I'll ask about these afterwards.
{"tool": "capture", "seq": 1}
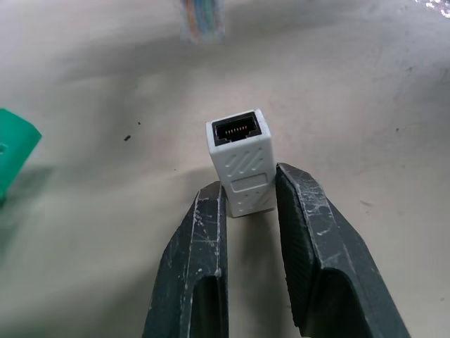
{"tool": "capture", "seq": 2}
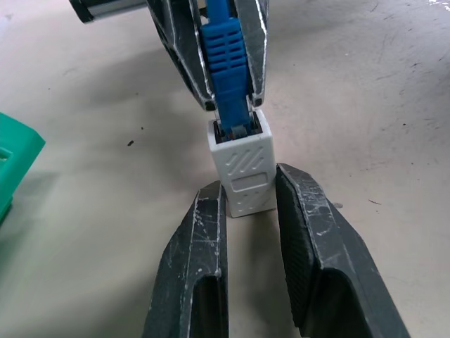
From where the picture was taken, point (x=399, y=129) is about 11.4 centimeters away.
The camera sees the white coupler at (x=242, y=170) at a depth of 9.0 centimeters.
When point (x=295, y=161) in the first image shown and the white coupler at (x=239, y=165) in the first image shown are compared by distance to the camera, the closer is the white coupler at (x=239, y=165) in the first image shown.
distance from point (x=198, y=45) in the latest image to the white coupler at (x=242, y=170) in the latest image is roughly 4.0 centimeters
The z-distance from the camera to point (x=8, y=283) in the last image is 10.1 centimeters.
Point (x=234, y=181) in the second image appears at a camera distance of 9.2 centimeters.
